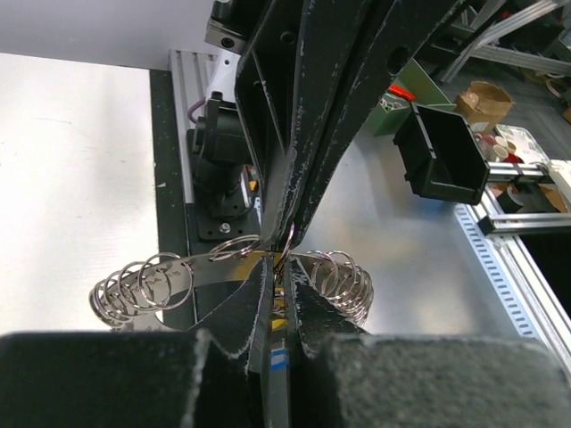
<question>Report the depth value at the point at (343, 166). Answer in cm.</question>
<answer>66.0 cm, roughly.</answer>
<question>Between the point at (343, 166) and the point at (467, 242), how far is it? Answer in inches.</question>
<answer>Looks like 9.7 in.</answer>
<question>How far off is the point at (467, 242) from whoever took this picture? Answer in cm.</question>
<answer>The point at (467, 242) sits about 64.6 cm away.</answer>
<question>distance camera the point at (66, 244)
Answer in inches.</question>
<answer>It's roughly 17.1 in from the lens.</answer>
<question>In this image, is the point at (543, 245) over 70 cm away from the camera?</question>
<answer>yes</answer>
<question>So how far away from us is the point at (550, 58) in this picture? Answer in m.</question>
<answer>That's 3.181 m.</answer>
